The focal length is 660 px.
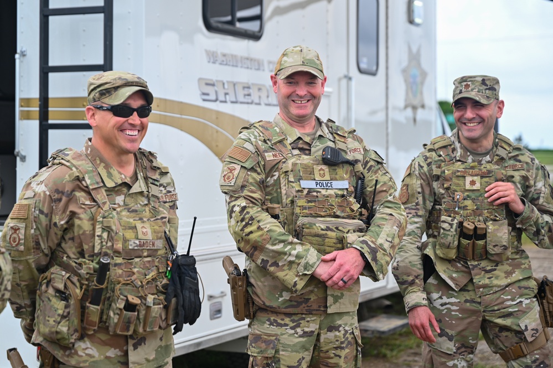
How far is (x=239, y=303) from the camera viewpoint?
3006 millimetres

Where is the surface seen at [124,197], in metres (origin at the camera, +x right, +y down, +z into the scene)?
(-0.65, 0.06, 2.79)

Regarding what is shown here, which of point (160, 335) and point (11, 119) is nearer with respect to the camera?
point (160, 335)

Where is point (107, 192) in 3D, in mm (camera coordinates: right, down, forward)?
(-708, 37, 2756)

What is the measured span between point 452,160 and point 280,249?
4.44 feet

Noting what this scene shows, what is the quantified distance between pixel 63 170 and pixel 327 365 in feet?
4.79

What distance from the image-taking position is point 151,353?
2.75 m

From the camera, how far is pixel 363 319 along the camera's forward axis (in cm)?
634

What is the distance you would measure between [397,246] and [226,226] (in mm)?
1521

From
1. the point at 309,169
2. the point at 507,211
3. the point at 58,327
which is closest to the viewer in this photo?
the point at 58,327

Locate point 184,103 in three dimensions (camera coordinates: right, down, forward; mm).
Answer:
(-569, -500, 4070)

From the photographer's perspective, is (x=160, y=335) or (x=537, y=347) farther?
(x=537, y=347)

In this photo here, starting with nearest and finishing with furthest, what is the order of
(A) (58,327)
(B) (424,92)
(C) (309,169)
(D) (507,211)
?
1. (A) (58,327)
2. (C) (309,169)
3. (D) (507,211)
4. (B) (424,92)

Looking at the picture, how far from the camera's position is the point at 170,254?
286 cm

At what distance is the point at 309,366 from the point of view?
309 centimetres

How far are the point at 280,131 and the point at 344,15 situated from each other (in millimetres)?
2656

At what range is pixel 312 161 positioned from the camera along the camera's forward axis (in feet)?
10.2

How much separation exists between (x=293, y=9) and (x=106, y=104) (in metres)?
2.49

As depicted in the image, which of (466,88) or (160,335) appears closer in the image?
(160,335)

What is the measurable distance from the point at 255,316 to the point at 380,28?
3.75m

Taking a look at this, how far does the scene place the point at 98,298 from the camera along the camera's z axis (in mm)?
2613

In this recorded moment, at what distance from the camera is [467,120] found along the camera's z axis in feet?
12.1

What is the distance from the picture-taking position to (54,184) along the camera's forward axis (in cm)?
264
